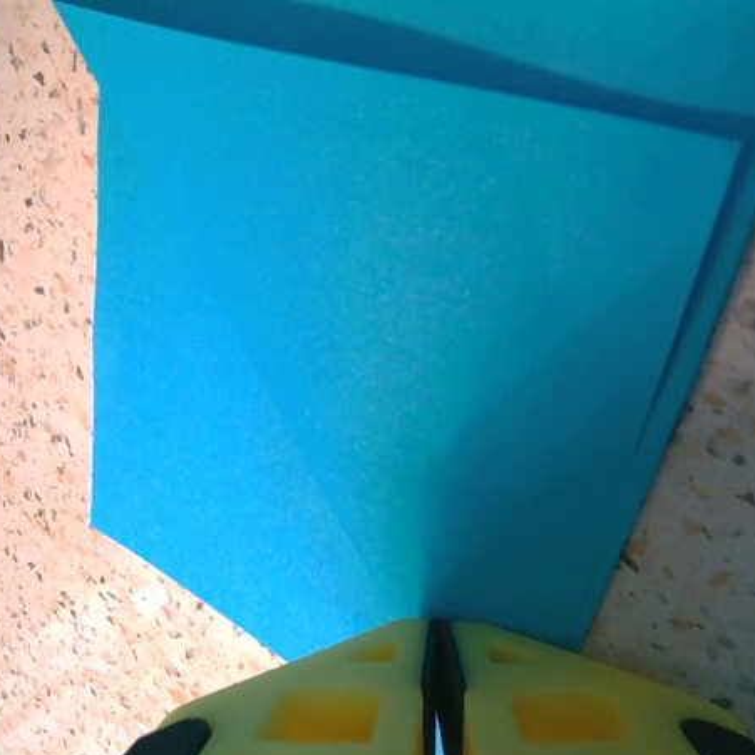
Query: which way in the cam pic up or down so the jaws face the blue sheet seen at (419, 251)
Result: up
Query: How far must the end effector move forward until its tips are level with the blue sheet?
Result: 1cm
